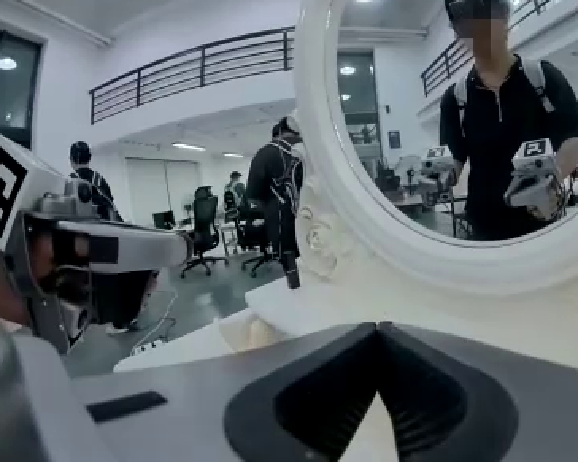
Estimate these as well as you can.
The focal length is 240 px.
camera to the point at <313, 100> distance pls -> 37.0 cm
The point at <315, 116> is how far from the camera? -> 37.1 cm
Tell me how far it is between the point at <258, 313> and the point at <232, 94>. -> 389.9 cm
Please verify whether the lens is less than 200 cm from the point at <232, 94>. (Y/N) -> N
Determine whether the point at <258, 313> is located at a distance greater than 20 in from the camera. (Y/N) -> N
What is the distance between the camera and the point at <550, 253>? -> 14.0 cm
